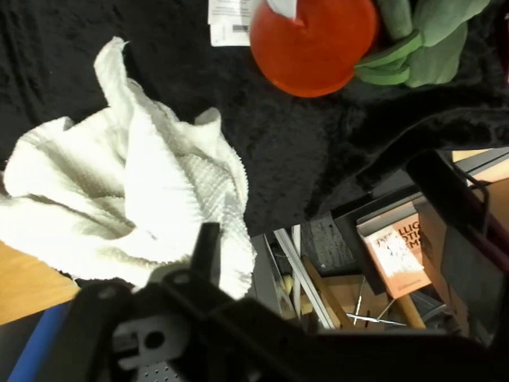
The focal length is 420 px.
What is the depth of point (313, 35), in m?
0.230
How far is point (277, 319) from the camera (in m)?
0.091
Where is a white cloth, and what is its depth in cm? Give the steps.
Location: (102, 196)
Edge pixels: (41, 125), (251, 278)
Apparent span = sqrt((251 - 41)**2 + (278 - 125)**2) = 260 px
True span ~ 18.6 cm
Depth = focal length * true span / apparent span = 420 * 18.6 / 260 = 30.0 cm
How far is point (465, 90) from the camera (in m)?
0.329
